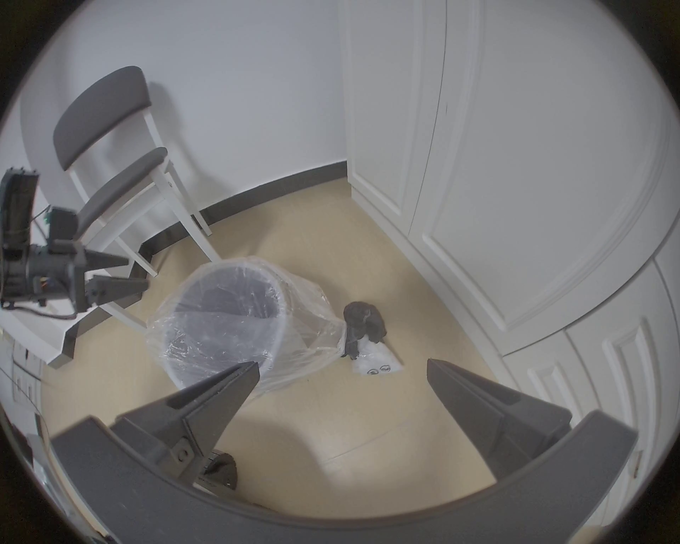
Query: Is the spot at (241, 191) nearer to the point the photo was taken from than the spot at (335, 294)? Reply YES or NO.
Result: NO
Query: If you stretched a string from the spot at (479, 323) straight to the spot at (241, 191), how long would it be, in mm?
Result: 1010 mm
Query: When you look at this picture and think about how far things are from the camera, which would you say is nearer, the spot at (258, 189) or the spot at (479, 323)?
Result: The spot at (479, 323)
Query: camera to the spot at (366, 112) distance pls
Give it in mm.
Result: 421 mm
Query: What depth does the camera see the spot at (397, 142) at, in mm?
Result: 382 mm
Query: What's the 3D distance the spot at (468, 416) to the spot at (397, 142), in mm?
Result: 510 mm
